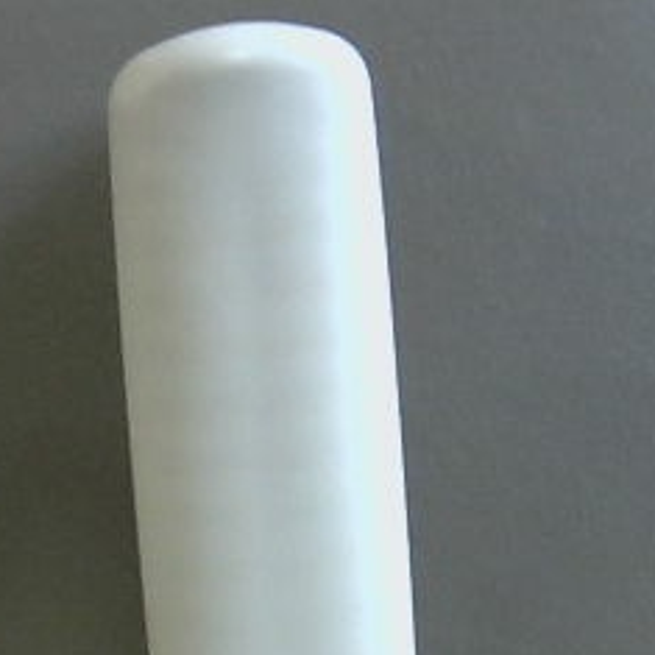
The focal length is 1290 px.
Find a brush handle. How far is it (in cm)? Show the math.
Location: (241, 124)
Edges: (145, 592), (407, 571)
Apparent size = √((407 - 145)² + (592 - 571)²) = 263 px
Physical size ≈ 4.1 cm
Depth = focal length · physical size / apparent size = 1290 · 4.1 / 263 = 20.1 cm
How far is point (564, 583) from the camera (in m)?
0.245
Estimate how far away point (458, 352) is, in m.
0.244
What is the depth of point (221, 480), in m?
0.194
